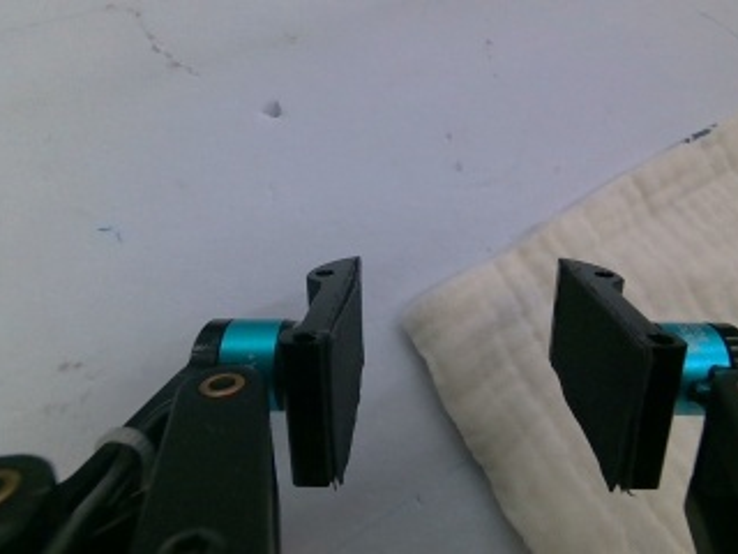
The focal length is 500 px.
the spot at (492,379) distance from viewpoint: 5 inches.
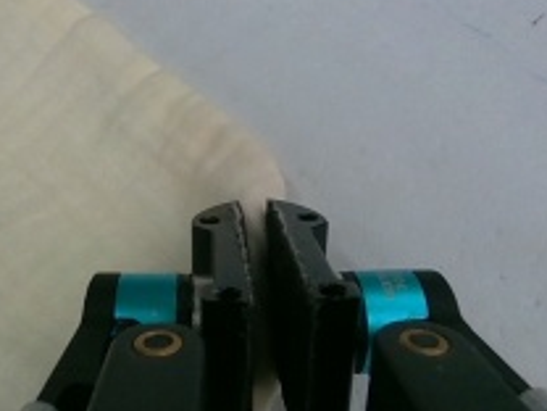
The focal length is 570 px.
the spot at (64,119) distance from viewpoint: 4 inches.
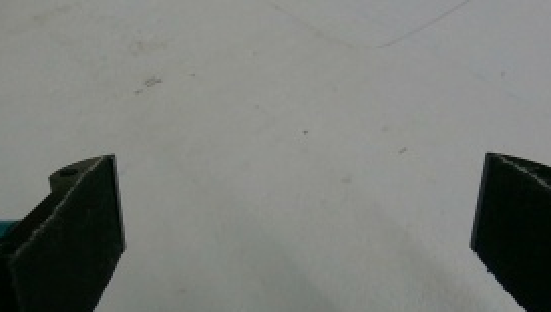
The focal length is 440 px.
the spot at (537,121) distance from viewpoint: 9 inches.
